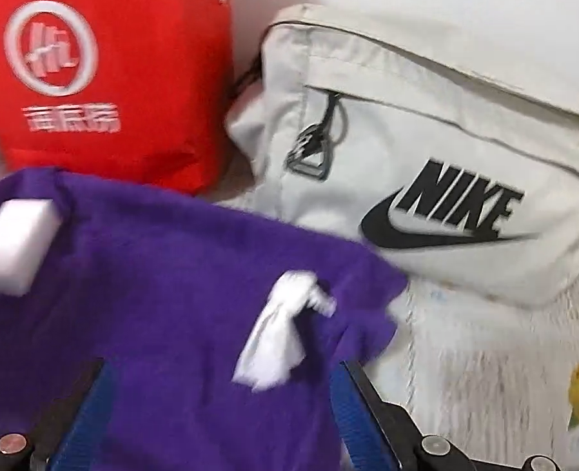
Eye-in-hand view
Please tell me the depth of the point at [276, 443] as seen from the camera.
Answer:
About 8.2 inches
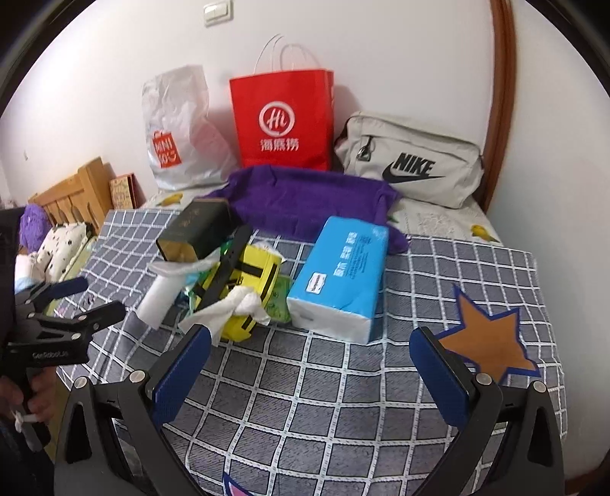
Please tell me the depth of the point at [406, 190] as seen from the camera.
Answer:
About 18.6 inches
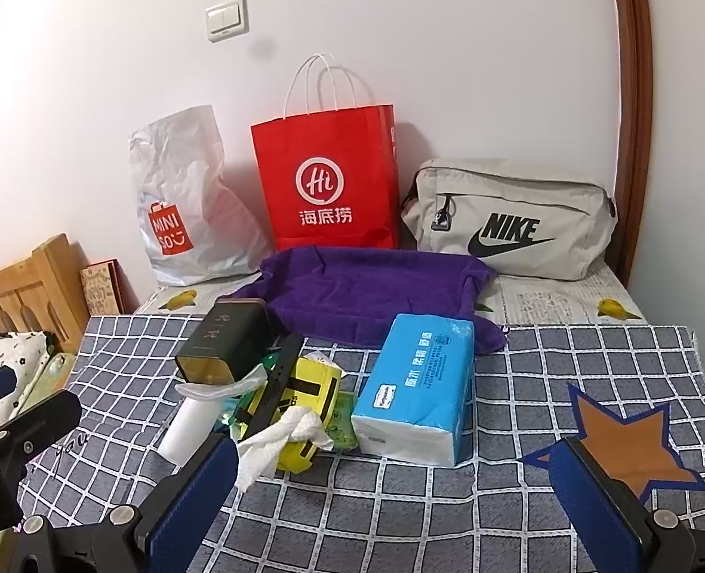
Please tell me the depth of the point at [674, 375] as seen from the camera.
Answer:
About 12.3 inches
